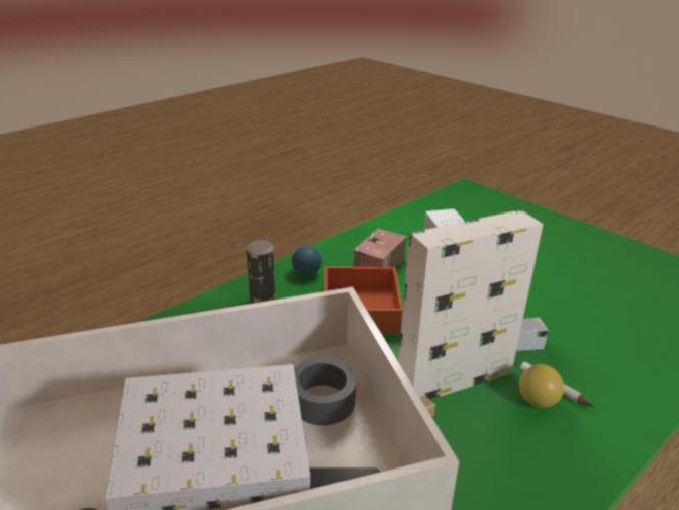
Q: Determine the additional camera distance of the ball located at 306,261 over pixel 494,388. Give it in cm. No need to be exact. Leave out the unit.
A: 25
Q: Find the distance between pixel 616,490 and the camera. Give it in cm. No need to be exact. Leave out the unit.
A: 86
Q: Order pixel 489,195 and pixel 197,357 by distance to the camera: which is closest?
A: pixel 197,357
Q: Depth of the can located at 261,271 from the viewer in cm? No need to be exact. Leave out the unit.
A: 117
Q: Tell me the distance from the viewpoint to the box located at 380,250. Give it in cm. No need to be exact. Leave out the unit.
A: 131
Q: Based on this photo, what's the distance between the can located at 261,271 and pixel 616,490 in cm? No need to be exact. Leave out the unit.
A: 69
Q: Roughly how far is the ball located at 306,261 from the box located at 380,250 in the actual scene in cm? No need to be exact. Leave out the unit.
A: 16
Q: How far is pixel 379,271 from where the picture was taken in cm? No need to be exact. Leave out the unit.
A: 126
